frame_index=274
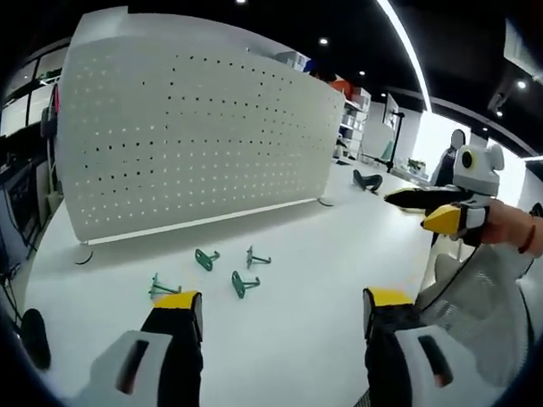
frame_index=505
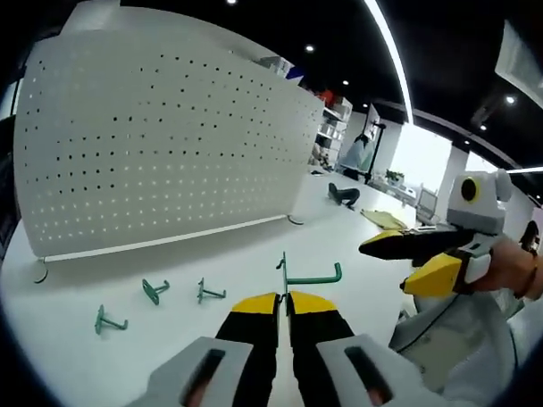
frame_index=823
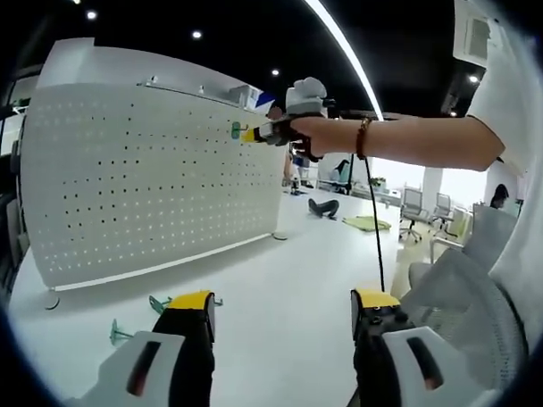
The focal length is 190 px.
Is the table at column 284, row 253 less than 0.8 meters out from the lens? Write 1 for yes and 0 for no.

1

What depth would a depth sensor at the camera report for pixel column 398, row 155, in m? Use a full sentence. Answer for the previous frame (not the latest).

Pixel column 398, row 155 is at a depth of 4.313 meters.

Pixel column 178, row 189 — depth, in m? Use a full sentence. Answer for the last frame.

The camera depth at pixel column 178, row 189 is 0.362 meters.

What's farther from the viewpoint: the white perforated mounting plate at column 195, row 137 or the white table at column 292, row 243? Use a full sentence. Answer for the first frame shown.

Comparing the white table at column 292, row 243 and the white perforated mounting plate at column 195, row 137, the more distant object is the white table.

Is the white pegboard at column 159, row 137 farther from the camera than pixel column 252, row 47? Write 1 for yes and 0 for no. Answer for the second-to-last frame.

0

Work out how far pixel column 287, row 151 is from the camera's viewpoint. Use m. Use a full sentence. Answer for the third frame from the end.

The depth of pixel column 287, row 151 is 0.464 meters.

